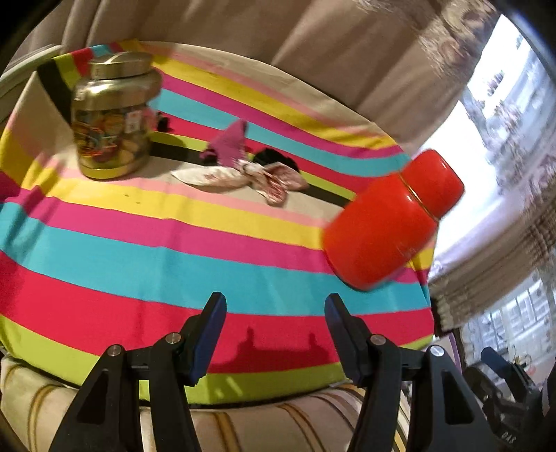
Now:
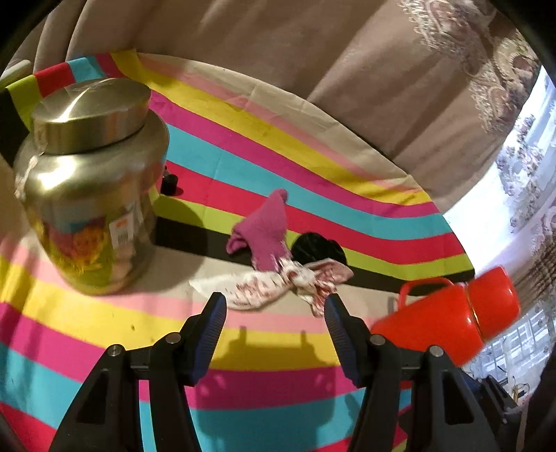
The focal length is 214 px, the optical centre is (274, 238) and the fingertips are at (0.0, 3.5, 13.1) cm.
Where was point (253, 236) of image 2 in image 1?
[219, 145]
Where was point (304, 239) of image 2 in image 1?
[261, 153]
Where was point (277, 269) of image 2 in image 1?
[236, 167]
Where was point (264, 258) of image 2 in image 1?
[226, 159]
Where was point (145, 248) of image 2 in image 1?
[143, 151]
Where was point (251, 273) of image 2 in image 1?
[215, 167]
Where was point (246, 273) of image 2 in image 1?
[212, 167]
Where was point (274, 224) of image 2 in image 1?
[234, 137]
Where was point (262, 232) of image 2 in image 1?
[225, 142]
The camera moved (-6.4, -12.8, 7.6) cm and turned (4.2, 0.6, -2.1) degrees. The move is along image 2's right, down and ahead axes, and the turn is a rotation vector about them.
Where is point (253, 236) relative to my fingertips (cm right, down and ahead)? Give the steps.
Match in image 1: (219, 145)
Lens distortion: too large to triangulate
Depth ≈ 25.3 cm
Right of the camera = (x - centre x) · depth / focal length = (253 - 274) · 25.3 / 214 = -2.5 cm
Down from the camera = (y - centre y) · depth / focal length = (236 - 238) · 25.3 / 214 = -0.2 cm
From the fingertips = (right, down, depth) - fingertips = (-2.5, -0.2, 25.3) - (0.0, 3.5, 13.1) = (-2.5, -3.7, 12.2) cm
Would the fingertips close on that exact spot? no
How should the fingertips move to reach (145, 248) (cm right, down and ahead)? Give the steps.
Match in image 1: (143, 151)
Lens distortion: too large to triangulate
Depth ≈ 17.6 cm
Right of the camera ≈ -12.3 cm
Down from the camera ≈ 1.0 cm
From the fingertips = (right, down, depth) - fingertips = (-12.3, 1.0, 17.6) - (0.0, 3.5, 13.1) = (-12.3, -2.5, 4.5) cm
Would the fingertips close on that exact spot? no
